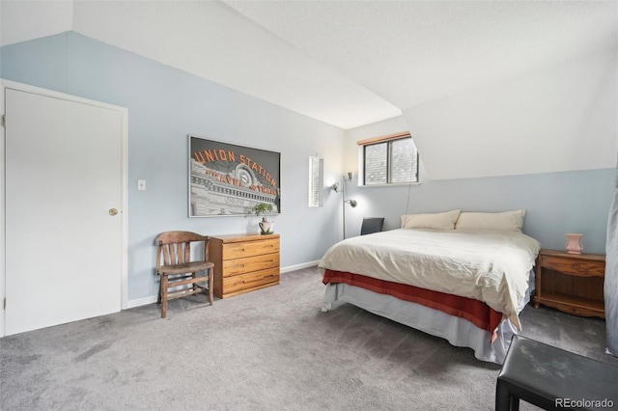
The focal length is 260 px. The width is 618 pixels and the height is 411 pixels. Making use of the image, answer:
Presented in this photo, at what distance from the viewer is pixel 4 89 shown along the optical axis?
6.75 feet

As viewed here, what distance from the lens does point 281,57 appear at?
8.82ft

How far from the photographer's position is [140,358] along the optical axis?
1.80 m

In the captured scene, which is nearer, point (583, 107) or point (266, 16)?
point (266, 16)

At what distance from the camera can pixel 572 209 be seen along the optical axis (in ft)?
9.60

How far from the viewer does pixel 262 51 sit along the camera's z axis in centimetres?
259

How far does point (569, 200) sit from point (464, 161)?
45.6 inches

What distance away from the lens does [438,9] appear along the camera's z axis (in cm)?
175

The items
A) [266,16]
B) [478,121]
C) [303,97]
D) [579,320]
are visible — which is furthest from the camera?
[303,97]

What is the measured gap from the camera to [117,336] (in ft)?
6.86

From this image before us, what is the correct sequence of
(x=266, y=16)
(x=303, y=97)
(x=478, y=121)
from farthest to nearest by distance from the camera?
(x=303, y=97)
(x=478, y=121)
(x=266, y=16)

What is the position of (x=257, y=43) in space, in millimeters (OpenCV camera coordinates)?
(-491, -1536, 2457)

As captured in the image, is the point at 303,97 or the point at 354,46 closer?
the point at 354,46

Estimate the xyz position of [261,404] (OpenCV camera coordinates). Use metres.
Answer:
(-0.26, 1.07, 1.39)

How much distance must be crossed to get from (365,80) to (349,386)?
2668mm

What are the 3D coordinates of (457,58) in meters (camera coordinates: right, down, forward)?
(1.32, -1.31, 2.30)

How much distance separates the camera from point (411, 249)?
220 centimetres

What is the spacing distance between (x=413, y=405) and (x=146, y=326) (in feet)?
7.10

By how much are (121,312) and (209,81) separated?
2740mm

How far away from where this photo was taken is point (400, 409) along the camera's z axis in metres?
1.36

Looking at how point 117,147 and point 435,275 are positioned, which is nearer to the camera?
point 435,275

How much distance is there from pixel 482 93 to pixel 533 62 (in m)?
0.52

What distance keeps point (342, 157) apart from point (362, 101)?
1.48 metres
